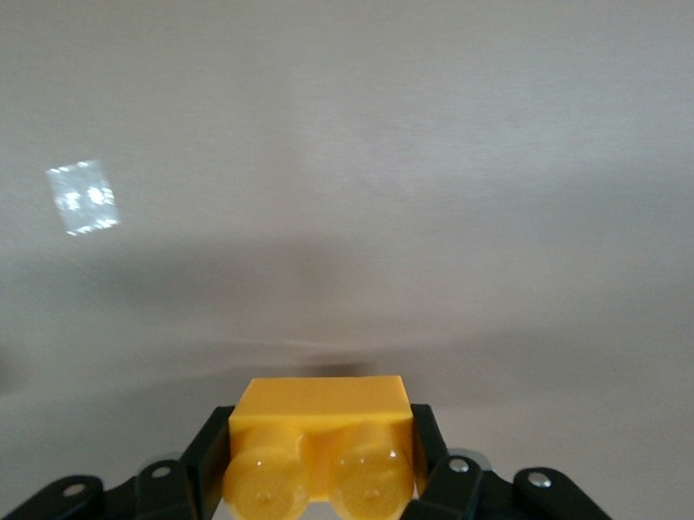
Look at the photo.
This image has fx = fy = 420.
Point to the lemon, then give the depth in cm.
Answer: Not in the image
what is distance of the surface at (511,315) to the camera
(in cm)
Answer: About 20.7 cm
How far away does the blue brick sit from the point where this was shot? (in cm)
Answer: No blue brick visible
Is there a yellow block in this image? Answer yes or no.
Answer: Yes
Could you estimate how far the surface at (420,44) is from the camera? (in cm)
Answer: About 18.9 cm
